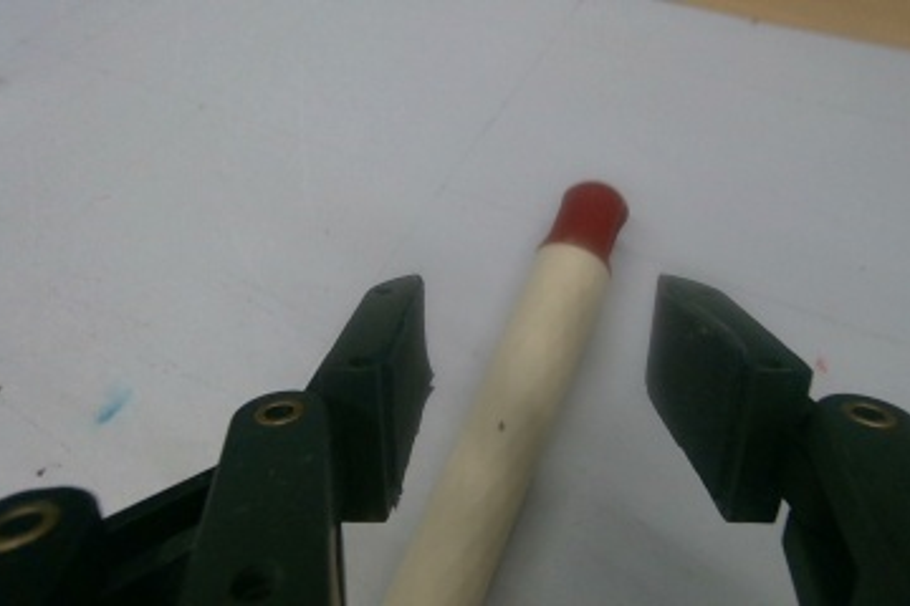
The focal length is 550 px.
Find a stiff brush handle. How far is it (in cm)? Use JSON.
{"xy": [529, 405], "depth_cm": 13.7}
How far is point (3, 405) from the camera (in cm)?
16.2
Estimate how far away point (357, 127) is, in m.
0.22
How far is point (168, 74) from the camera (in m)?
0.25
